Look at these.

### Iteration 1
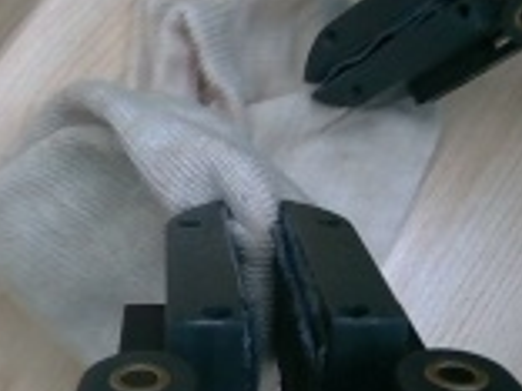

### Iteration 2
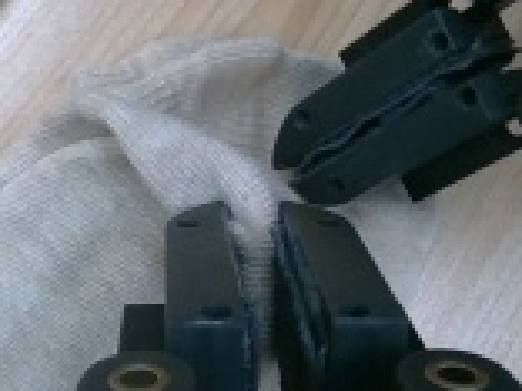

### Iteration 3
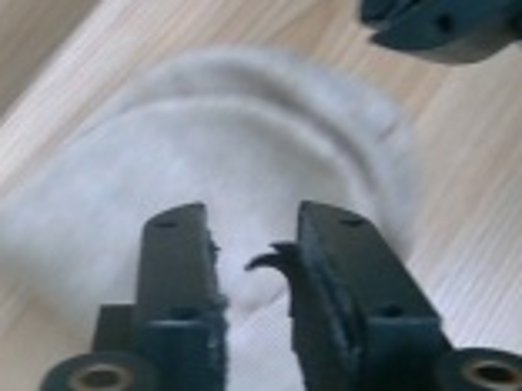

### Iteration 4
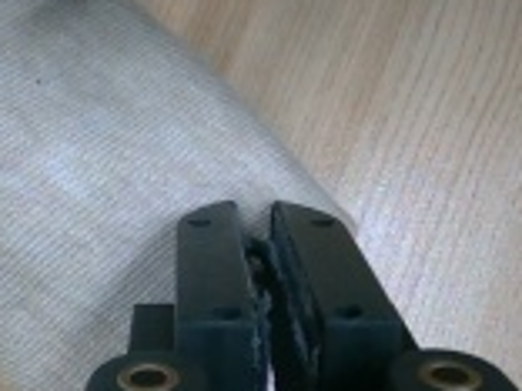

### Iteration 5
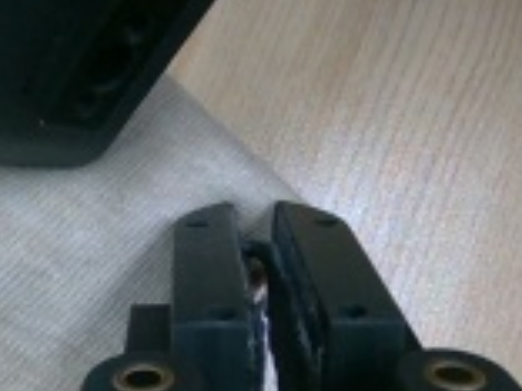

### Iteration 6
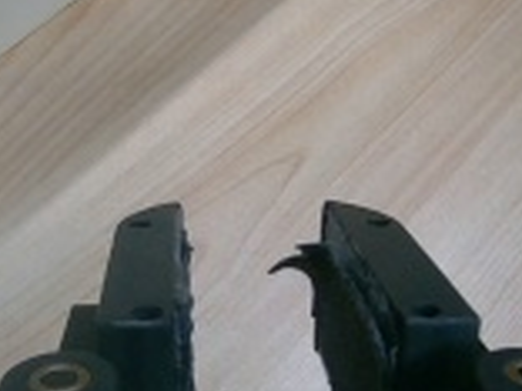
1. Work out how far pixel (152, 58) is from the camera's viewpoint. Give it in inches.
Approx. 9.5in.
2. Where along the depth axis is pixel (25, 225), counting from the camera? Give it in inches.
Approx. 8.2in.
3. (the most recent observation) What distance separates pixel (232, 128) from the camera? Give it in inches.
Approx. 9.6in.
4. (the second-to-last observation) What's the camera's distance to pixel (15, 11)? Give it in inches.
Approx. 3.1in.
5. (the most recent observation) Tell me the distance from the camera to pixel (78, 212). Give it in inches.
Approx. 8.5in.
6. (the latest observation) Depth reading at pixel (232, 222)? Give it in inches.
Approx. 9.1in.
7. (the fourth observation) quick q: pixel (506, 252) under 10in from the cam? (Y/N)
Y.
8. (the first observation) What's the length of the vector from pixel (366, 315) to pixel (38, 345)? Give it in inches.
Approx. 4.2in.
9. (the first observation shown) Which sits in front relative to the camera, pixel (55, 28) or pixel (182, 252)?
Pixel (182, 252).
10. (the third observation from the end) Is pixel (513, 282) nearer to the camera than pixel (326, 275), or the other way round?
Pixel (326, 275).
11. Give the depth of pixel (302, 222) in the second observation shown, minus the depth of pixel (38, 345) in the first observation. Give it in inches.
-2.6in.
